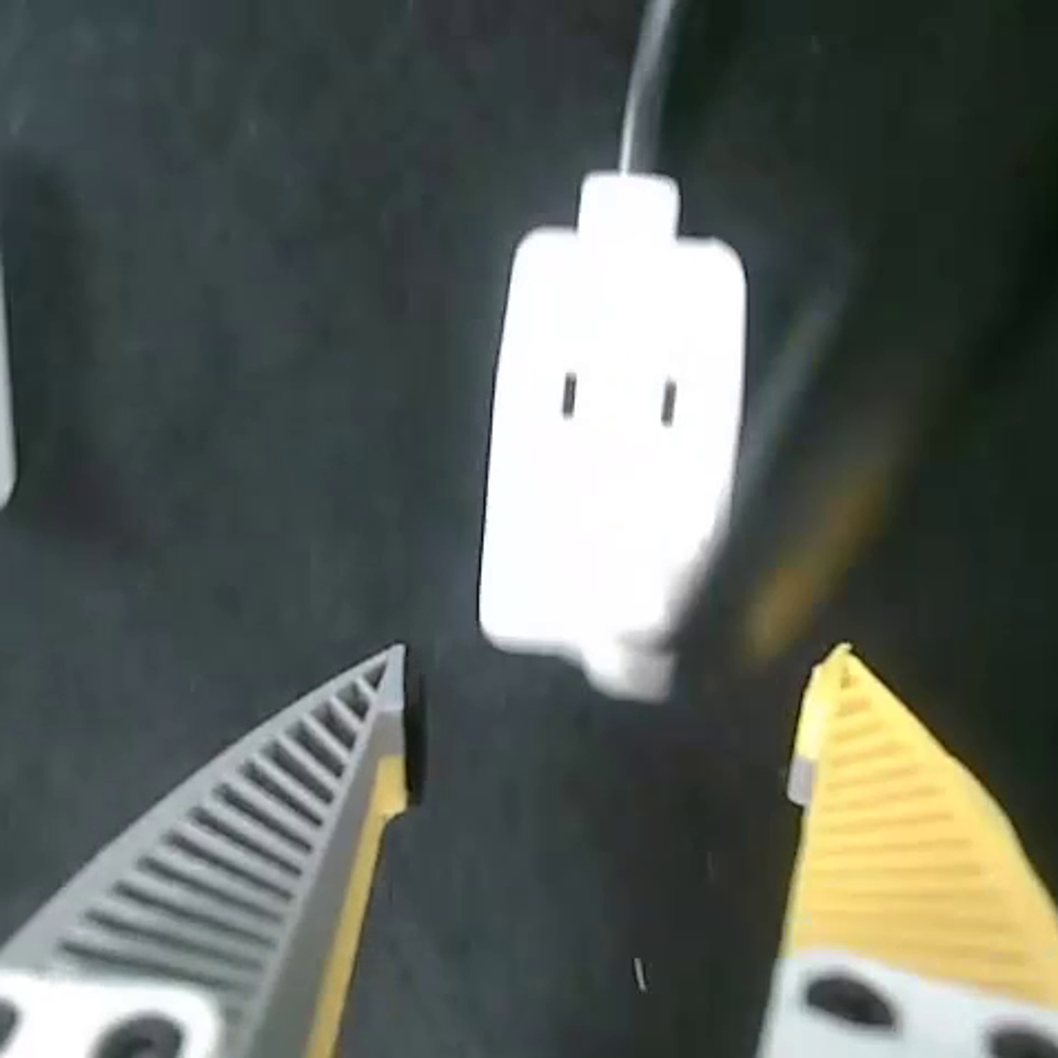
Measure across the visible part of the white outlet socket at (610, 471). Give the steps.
Physical size: about 6.9 cm
Edges: (590, 680), (640, 177)
Size in the image = sqrt((640 - 590)^2 + (680 - 177)^2) = 505 px
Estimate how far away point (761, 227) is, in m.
0.133
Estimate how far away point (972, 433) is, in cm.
13.7
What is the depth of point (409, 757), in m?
0.123
